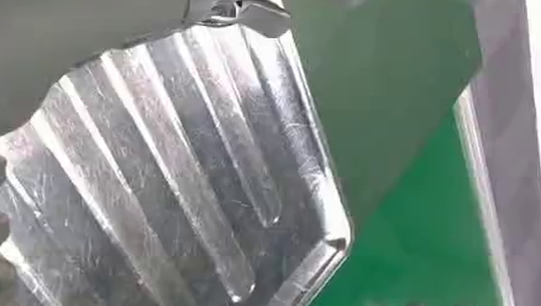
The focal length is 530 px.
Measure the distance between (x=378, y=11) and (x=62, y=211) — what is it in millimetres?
356

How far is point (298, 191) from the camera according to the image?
355 mm

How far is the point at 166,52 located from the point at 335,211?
0.553 ft

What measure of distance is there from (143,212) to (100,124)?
5.3cm

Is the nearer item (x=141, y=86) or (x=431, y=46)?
(x=141, y=86)

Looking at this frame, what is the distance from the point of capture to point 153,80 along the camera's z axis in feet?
0.886

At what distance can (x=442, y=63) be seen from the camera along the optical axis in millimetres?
606

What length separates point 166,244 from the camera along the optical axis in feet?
0.942

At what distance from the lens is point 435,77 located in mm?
598

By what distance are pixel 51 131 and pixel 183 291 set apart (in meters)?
0.118

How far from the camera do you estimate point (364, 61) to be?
0.489m

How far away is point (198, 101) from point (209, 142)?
0.025 meters

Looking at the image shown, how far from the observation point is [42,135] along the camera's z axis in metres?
0.232

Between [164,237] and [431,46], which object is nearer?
[164,237]

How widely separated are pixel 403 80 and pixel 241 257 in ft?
0.994

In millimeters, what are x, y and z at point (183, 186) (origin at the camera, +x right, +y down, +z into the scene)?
(-47, 18, 292)

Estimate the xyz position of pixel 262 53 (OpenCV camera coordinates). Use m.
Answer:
(-0.005, -0.060, 0.317)

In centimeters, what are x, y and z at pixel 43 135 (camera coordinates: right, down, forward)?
(-9.8, -0.8, 23.2)

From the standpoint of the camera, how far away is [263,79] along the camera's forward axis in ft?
1.056

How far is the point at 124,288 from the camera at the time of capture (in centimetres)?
27.1
